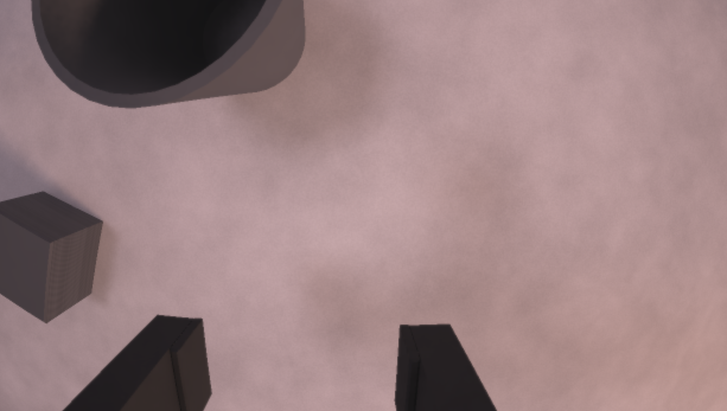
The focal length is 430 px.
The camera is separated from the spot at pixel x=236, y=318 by 7.6 inches.
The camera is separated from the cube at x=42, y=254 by 5.6 inches.
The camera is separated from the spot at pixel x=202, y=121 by 7.0 inches.
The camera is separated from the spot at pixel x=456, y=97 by 6.9 inches.
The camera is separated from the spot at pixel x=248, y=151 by 7.1 inches.
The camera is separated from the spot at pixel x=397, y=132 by 7.0 inches.
